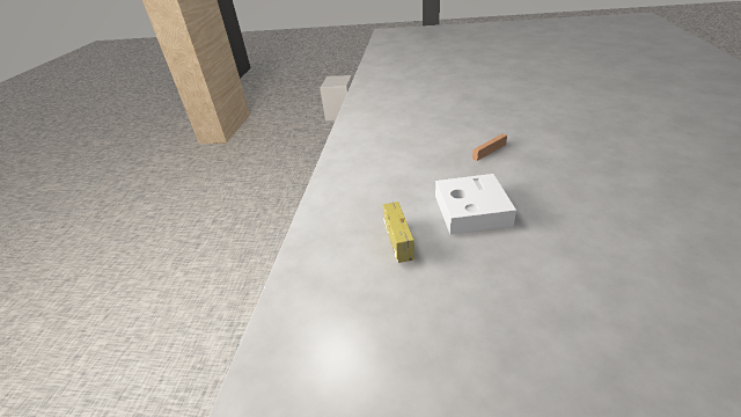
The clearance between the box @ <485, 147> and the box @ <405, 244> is 23.3 centimeters.
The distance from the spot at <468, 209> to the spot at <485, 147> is 21.0 centimeters.
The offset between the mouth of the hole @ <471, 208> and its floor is 0.5 centimeters.
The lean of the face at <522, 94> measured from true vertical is 90°.
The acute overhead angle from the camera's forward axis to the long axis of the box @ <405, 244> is 7°.
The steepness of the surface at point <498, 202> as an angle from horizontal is 0°.
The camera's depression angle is 38°.
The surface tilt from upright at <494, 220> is 0°.
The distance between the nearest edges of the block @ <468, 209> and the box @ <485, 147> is 9.7 centimeters.
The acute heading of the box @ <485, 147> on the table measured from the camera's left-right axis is 38°.
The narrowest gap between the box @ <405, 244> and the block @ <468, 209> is 6.8 centimeters.
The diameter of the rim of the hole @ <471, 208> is 2.2 centimeters.
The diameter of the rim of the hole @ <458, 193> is 2.6 centimeters.
